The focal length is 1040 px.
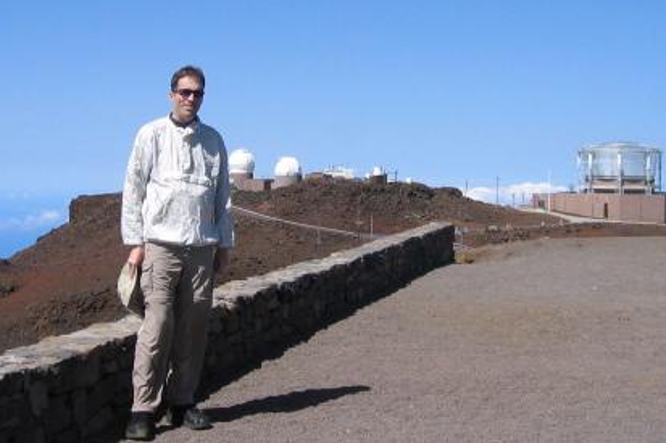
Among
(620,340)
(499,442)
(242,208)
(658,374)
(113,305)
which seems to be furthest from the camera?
(242,208)

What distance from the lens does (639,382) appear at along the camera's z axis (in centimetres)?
718

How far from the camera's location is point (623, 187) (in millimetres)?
45215

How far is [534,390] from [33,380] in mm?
3330

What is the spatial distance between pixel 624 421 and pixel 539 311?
4.85 meters

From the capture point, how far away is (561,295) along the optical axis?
12.2 metres

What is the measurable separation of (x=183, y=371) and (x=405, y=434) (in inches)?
50.6

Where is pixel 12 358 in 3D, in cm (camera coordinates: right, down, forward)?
(-169, 72, 544)

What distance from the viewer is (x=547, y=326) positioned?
32.2 ft

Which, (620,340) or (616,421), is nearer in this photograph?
(616,421)

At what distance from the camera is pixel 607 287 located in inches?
510

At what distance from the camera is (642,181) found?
45577mm

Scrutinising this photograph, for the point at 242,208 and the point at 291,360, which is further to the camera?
the point at 242,208

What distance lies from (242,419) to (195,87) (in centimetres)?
198

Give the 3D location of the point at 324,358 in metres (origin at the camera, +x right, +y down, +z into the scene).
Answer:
(-0.07, 1.10, 8.35)

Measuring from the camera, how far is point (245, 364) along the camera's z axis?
8.03 m

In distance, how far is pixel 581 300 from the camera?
1173cm

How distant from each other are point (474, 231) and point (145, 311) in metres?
23.7

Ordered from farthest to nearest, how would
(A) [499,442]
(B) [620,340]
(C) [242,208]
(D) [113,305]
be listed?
1. (C) [242,208]
2. (D) [113,305]
3. (B) [620,340]
4. (A) [499,442]

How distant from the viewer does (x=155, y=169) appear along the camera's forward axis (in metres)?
5.61

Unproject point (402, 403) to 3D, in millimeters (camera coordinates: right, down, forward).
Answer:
(435, 1145, 6571)

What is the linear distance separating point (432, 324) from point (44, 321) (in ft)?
34.5

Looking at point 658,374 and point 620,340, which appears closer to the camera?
point 658,374
